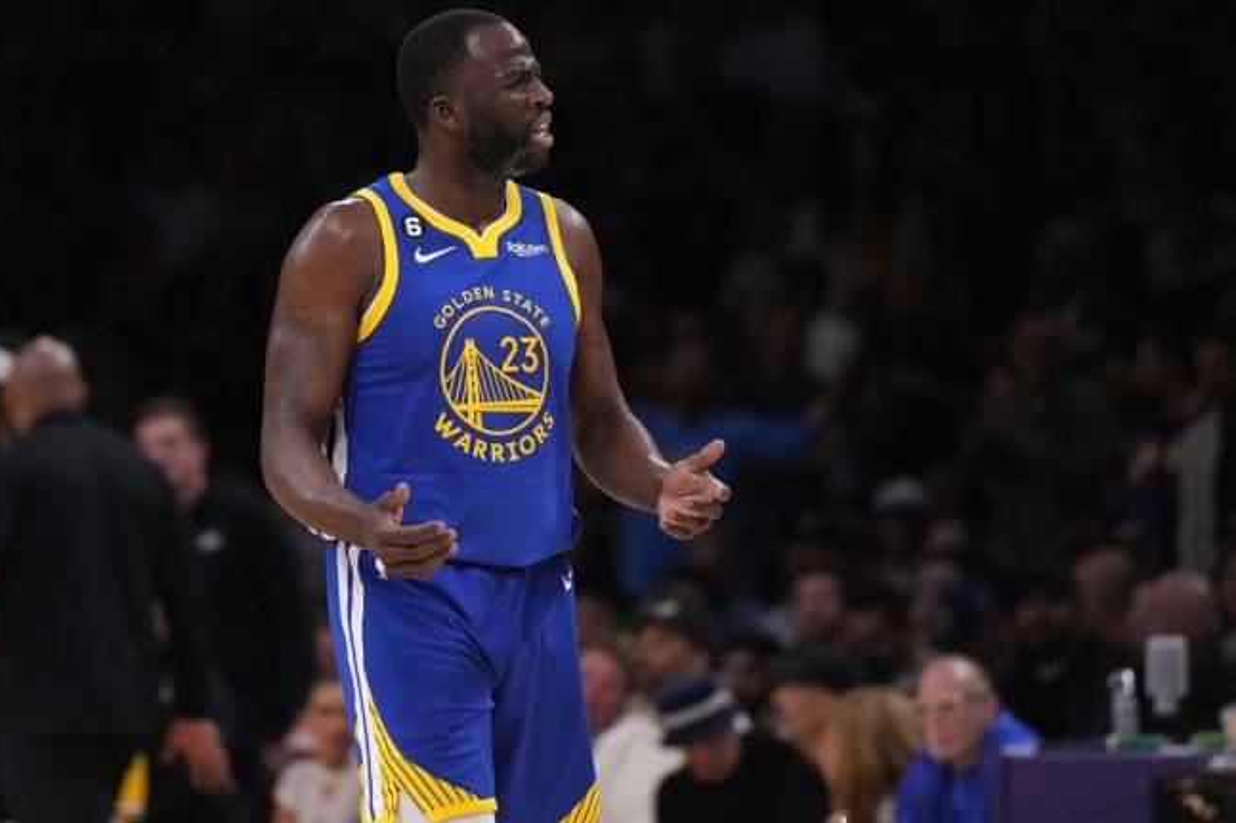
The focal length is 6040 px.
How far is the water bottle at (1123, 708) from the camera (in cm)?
1453.1
